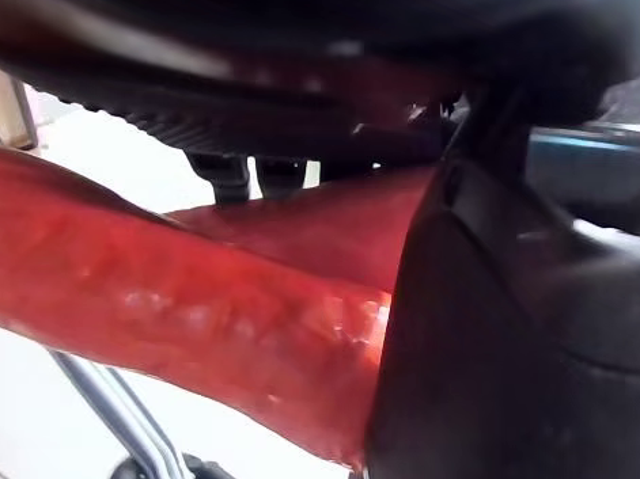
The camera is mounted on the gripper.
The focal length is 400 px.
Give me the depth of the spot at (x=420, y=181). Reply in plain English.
The camera sees the spot at (x=420, y=181) at a depth of 3.3 in.

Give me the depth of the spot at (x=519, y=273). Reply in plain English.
The camera sees the spot at (x=519, y=273) at a depth of 1.8 in.

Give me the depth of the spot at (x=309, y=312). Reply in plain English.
The camera sees the spot at (x=309, y=312) at a depth of 3.5 in.

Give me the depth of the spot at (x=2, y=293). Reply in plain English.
The camera sees the spot at (x=2, y=293) at a depth of 3.6 in.

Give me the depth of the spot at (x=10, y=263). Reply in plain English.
The camera sees the spot at (x=10, y=263) at a depth of 3.6 in.

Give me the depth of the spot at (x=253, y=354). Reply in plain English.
The camera sees the spot at (x=253, y=354) at a depth of 3.4 in.

